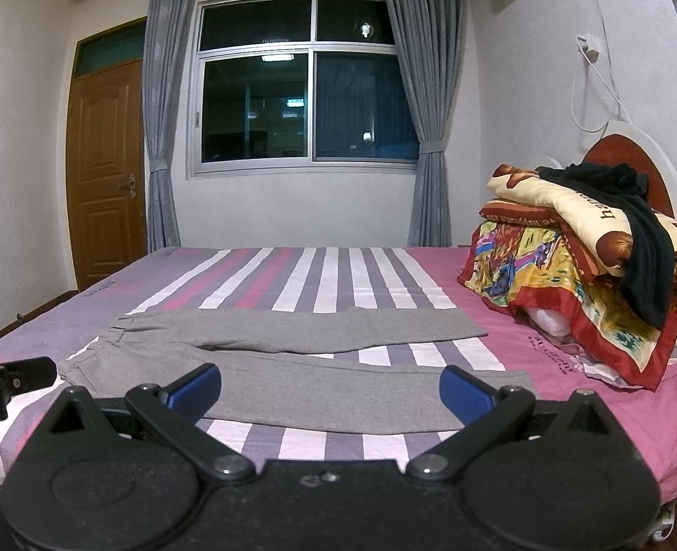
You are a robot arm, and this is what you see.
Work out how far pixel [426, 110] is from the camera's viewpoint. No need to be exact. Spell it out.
Two hundred three centimetres
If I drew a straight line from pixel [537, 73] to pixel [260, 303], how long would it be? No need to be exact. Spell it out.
One hundred seventy-seven centimetres
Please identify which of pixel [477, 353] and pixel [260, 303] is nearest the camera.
Pixel [477, 353]
